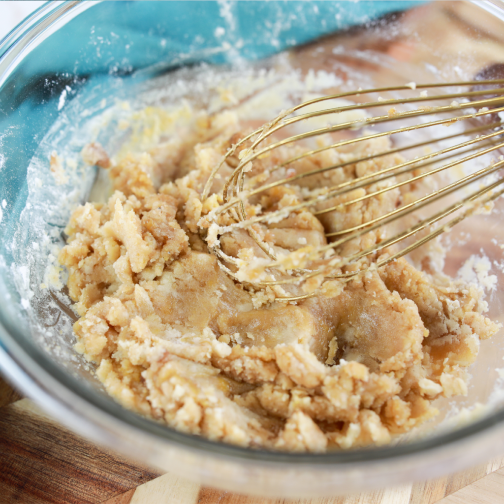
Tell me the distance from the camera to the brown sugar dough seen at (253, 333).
8.1 inches
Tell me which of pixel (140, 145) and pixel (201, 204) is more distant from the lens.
pixel (140, 145)
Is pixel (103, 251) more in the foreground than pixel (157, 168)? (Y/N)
Y
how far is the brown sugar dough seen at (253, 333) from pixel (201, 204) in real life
1.9 inches
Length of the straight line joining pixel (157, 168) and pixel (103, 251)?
1.9 inches
